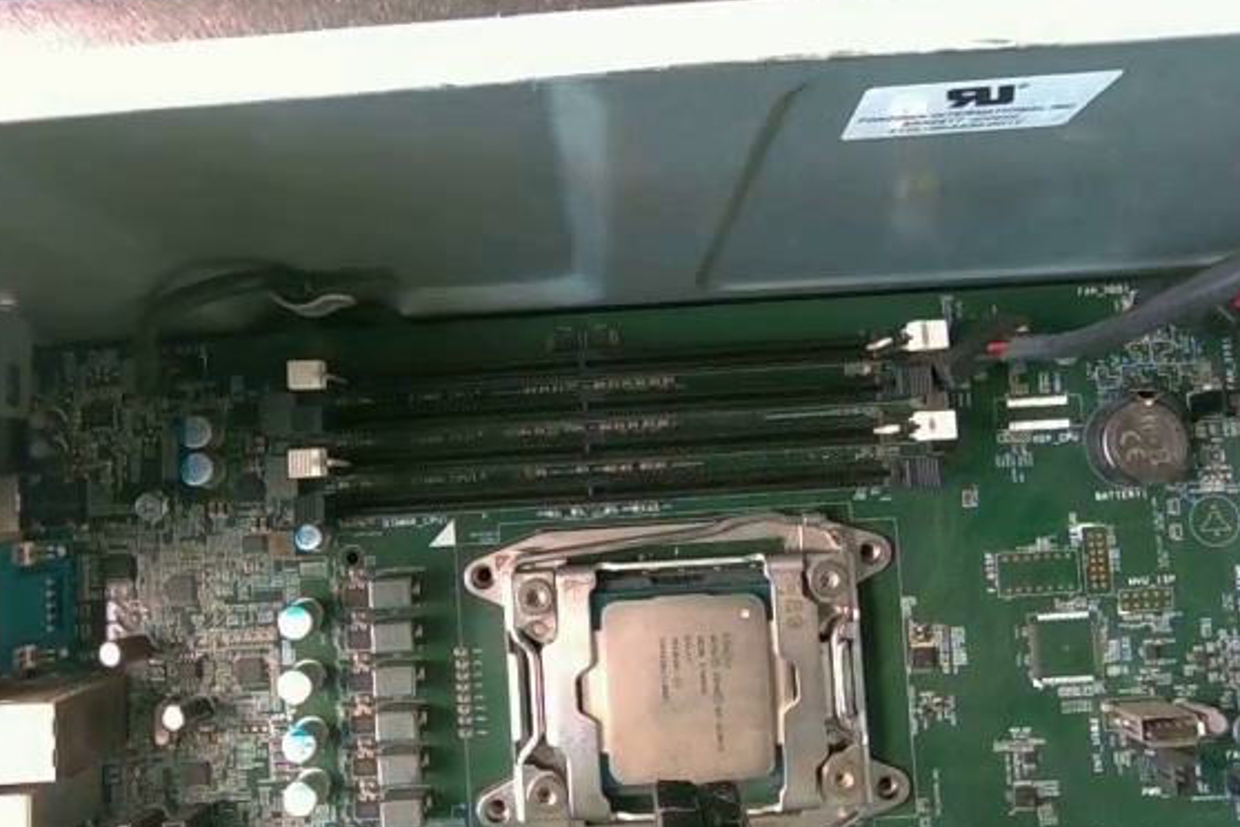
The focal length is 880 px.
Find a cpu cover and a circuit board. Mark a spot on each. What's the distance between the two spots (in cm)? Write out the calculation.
Cpu cover: pixel (547, 661), depth ≈ 20.7 cm
Circuit board: pixel (1078, 770), depth ≈ 20.9 cm
Difference in the image plane ≈ 13.0 cm
Depth difference = 20.9 − 20.7 = 0.2 cm
Total distance = √(difference in the image plane² + depth difference²) = √(13.0² + 0.2²) = 13.0 cm
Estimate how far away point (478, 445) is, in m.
0.215
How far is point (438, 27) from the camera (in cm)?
7.1
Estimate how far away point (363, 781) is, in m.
0.213
